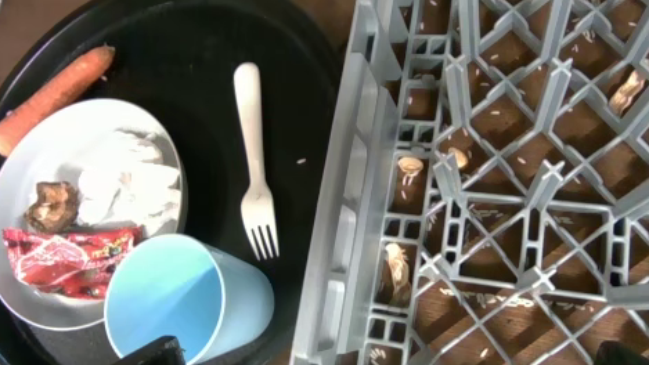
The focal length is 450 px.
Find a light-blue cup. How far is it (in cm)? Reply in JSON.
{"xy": [187, 293], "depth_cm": 30.7}
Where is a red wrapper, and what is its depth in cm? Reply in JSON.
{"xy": [64, 263], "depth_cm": 35.5}
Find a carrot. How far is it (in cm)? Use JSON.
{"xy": [71, 82], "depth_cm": 38.7}
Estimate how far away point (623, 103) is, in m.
0.300
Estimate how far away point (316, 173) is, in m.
0.338
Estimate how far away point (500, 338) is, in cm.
28.7
